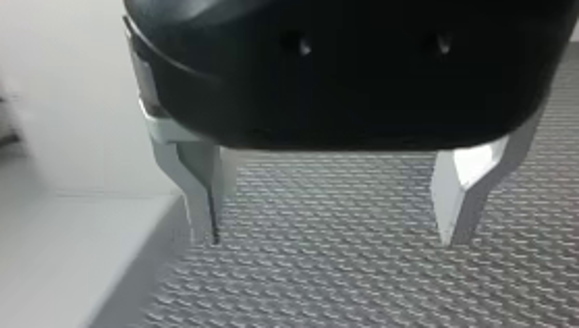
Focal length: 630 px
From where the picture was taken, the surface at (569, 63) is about 33.3 in away.
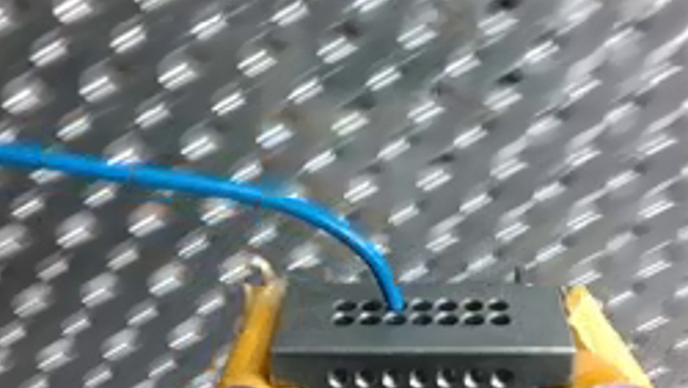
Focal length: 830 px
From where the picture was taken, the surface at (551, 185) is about 9.0 in away.
